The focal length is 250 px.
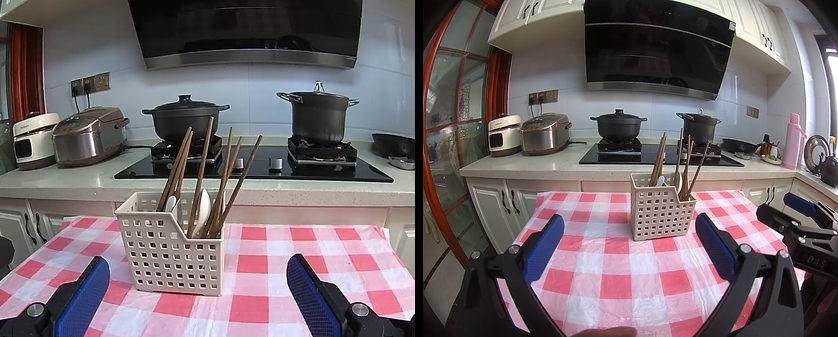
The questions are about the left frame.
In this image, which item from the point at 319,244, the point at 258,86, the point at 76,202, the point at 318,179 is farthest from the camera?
the point at 258,86

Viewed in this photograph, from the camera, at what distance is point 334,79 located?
0.98 meters

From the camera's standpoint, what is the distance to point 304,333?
25.8 cm

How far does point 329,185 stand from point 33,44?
166.6 centimetres

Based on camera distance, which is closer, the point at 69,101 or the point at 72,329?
the point at 72,329

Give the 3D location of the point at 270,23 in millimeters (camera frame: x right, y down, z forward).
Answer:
(243, -564, 815)

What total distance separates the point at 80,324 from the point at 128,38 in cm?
127.8

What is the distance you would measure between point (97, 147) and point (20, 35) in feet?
3.44

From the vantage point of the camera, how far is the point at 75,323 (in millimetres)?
72

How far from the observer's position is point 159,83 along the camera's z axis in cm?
111.9

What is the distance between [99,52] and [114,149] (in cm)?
58.4

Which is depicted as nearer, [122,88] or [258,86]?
[258,86]

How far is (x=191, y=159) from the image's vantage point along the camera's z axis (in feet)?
2.61

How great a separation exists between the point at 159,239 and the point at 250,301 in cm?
16.8

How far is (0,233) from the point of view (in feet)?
2.66

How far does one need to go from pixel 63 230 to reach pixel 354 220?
76.4 cm

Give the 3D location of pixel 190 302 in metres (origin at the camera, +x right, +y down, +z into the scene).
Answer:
(-0.026, 0.202, 0.337)

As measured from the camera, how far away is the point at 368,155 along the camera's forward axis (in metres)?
0.86

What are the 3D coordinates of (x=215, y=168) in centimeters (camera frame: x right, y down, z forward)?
(2.5, -0.2, 72.7)

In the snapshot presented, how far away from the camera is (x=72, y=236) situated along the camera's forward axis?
1.801ft

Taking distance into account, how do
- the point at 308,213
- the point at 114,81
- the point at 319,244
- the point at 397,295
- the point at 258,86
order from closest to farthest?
1. the point at 397,295
2. the point at 319,244
3. the point at 308,213
4. the point at 258,86
5. the point at 114,81

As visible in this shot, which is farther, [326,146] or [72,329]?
[326,146]

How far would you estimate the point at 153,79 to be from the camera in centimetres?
111.7
